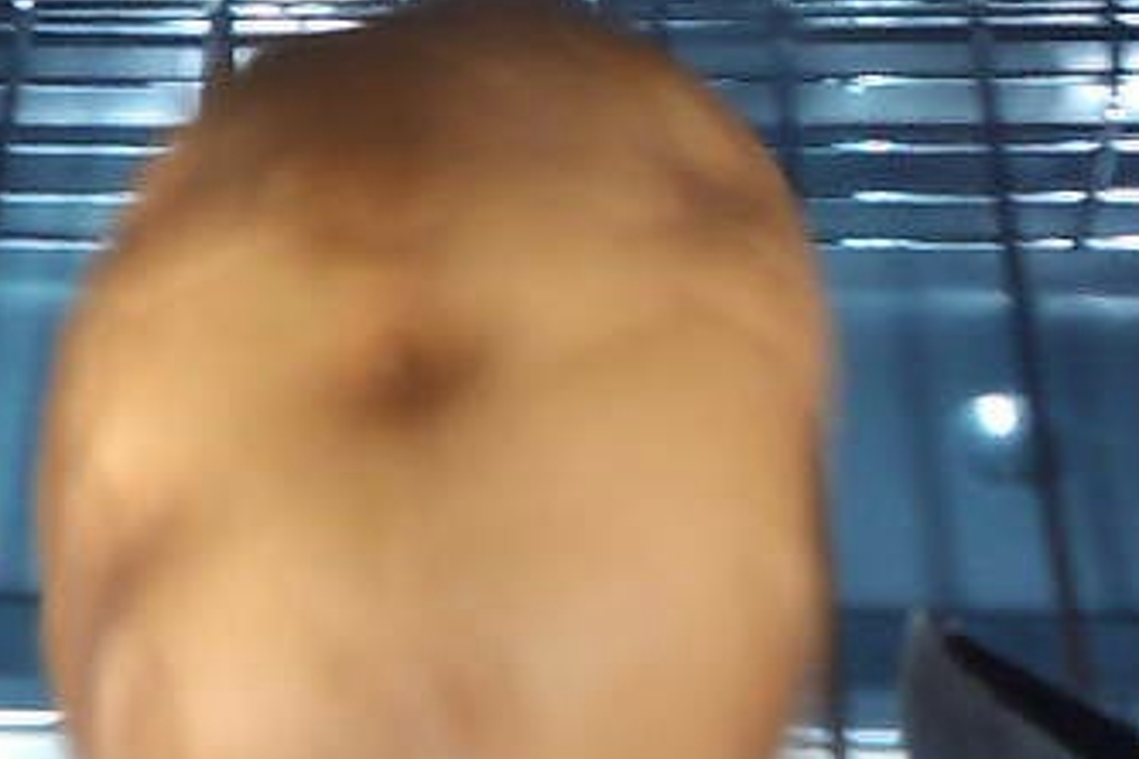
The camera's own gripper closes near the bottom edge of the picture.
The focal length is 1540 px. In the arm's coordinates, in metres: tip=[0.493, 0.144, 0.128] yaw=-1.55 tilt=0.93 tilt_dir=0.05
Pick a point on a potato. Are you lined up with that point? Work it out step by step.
Potato: at (442, 480)
Where the gripper would land if lowered straight down: (460, 727)
Gap right in the picture ≈ -0.001 m
Gap up in the picture ≈ 0.007 m
Picture right, in the arm's axes = (cos(yaw), sin(yaw)) = (cos(-1.55), sin(-1.55)) = (0.021, -1.000)
Picture up, in the arm's axes = (-sin(yaw), cos(yaw)) = (1.000, 0.021)
Move = gap right · picture right + gap up · picture up = -0.001 · (0.021, -1.000) + 0.007 · (1.000, 0.021) = (0.007, 0.001) m
New position = tip + move = (0.493, 0.144) + (0.007, 0.001) = (0.500, 0.145) m
Length of the move = √(0.007² + 0.001²) = 0.007 m
Lined up (within 0.02 m)? 0.007 < 0.02, so yes
